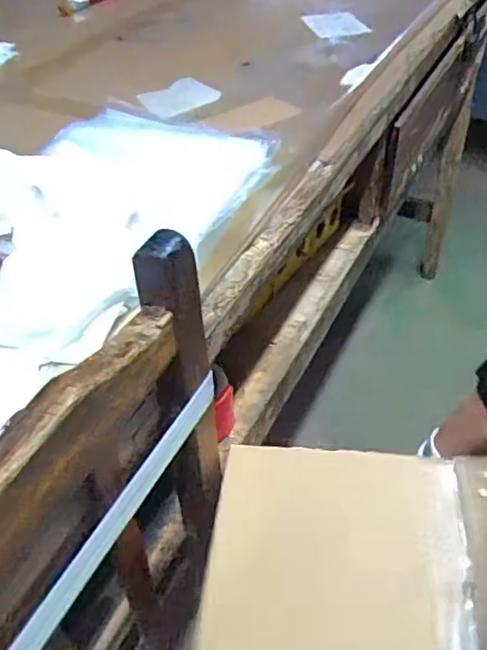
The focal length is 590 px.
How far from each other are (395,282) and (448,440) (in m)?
1.506

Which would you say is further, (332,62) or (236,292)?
(332,62)

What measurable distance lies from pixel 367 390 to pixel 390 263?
0.417 m

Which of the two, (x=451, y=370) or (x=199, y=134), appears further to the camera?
(x=451, y=370)

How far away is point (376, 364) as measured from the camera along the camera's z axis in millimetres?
1928

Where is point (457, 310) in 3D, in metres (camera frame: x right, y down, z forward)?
(0.728, -0.046, 2.044)

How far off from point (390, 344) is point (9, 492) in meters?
1.804

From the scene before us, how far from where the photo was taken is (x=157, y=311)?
1.124ft

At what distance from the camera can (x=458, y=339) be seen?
2.018 metres

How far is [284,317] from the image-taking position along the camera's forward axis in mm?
813

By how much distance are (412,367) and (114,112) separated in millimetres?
1520

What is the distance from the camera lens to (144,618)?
1.685ft

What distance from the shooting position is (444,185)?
1932 mm

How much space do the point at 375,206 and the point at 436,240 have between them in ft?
3.656

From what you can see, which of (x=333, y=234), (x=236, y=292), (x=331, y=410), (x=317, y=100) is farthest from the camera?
(x=331, y=410)

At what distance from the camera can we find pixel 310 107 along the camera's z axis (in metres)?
0.760

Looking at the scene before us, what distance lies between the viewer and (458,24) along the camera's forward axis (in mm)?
1088

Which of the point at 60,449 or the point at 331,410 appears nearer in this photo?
the point at 60,449

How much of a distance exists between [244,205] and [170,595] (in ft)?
1.246

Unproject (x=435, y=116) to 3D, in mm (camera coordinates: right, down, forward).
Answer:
(349, -379, 1106)

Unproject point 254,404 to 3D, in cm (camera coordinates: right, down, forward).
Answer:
(1.3, 9.1, 67.5)

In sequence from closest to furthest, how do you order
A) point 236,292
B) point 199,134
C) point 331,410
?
point 236,292 < point 199,134 < point 331,410

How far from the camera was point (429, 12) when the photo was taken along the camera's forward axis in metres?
1.068
